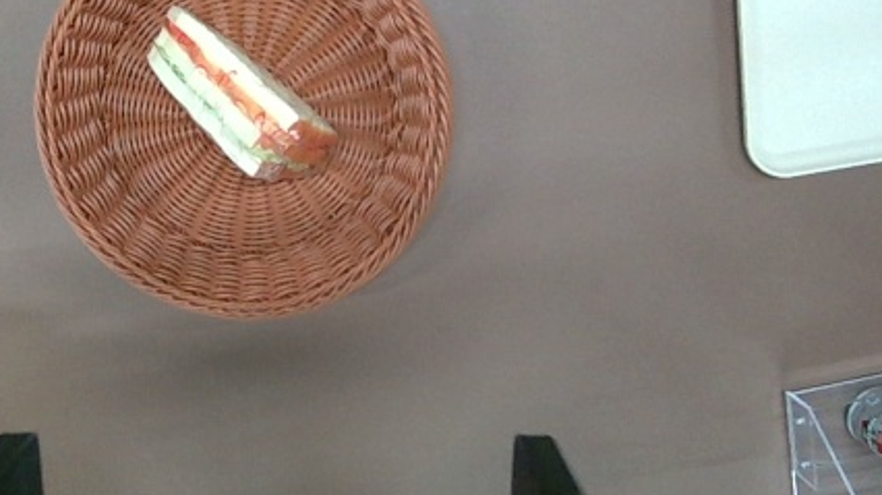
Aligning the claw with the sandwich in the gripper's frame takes 5.2 cm to the left and 5.6 cm up.
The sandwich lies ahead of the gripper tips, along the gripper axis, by 36.4 cm.
